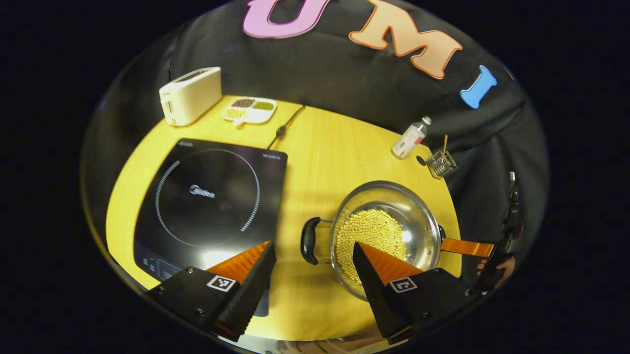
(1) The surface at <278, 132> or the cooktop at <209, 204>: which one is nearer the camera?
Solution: The cooktop at <209, 204> is in front.
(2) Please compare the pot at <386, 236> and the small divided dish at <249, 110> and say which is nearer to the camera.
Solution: Should be the pot.
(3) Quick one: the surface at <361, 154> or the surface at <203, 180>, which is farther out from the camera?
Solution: The surface at <361, 154> lies farther out.
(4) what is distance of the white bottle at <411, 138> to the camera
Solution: Approximately 42.8 cm.
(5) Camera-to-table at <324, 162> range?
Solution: Roughly 41.1 cm from the viewpoint.
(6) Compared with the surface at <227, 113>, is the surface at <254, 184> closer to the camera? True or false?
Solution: true
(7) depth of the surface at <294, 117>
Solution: It's roughly 50.0 cm from the lens.
